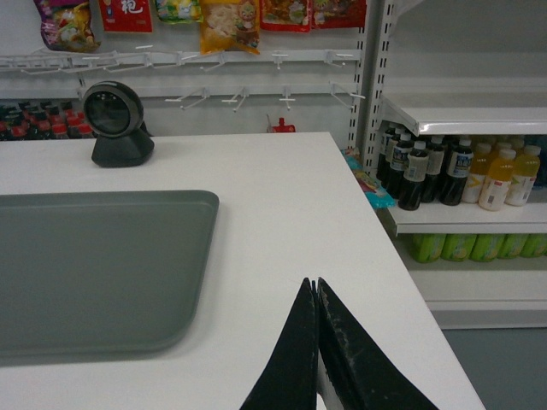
The straight-line distance between the black barcode scanner near 115,123 and the point at 387,115 is 80.4 cm.
The photo places the black barcode scanner near 115,123 at a depth of 57.5 cm.
Between the point at 319,260 and the point at 226,188, the distance is 21.0 cm.
Between the point at 319,260 and the point at 426,147, the one that comes first in depth is the point at 319,260.
The point at 17,367 has a depth from the camera of 26.6 cm.
The distance from the camera to the point at 336,178 is 55.6 cm.
The distance separating the point at 426,147 and the point at 17,367 is roughly 102.4 cm.
